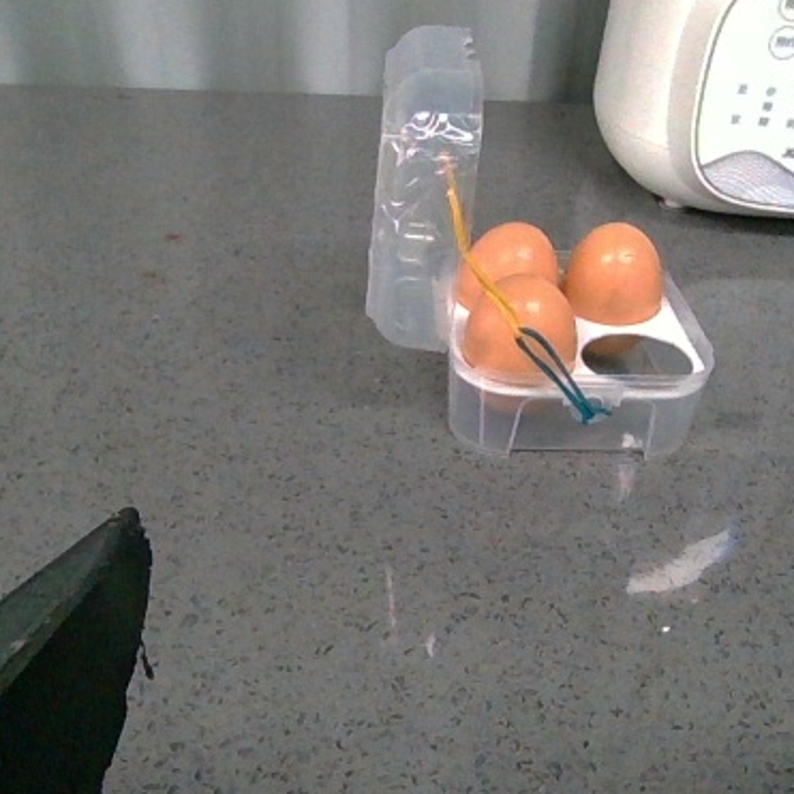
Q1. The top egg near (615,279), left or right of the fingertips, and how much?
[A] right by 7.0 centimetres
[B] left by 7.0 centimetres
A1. [A]

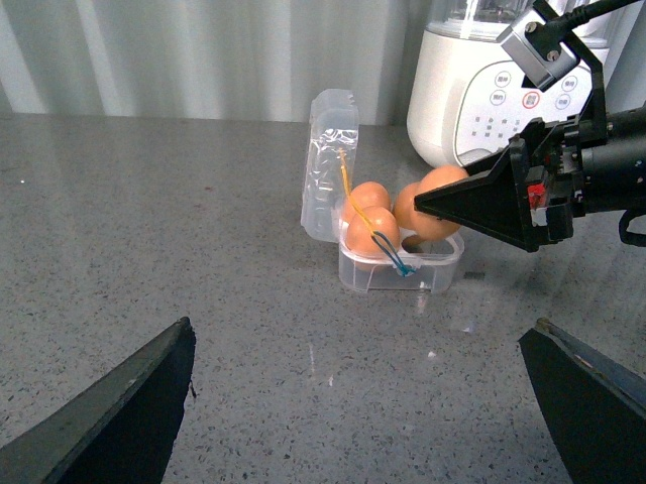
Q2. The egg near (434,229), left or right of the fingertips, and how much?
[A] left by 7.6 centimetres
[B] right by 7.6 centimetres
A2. [B]

